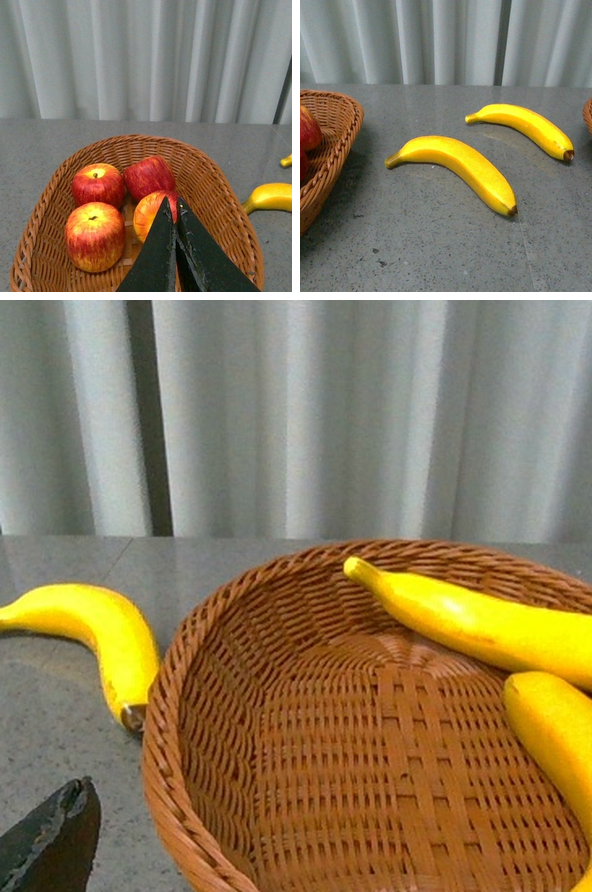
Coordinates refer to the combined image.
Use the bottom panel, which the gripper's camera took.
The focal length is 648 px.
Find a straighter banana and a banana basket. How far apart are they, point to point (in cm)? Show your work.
Straighter banana: at (508, 631), depth ≈ 36.7 cm
Banana basket: at (369, 737), depth ≈ 34.7 cm
Gap across the image ≈ 10.0 cm
Depth gap = 36.7 - 34.7 = 2.0 cm
Straight-line distance = √(gap across the image² + depth gap²) = √(10.0² + 2.0²) = 10.2 cm
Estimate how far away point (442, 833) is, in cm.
28.9
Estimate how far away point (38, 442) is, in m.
0.63
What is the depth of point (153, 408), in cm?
61.0
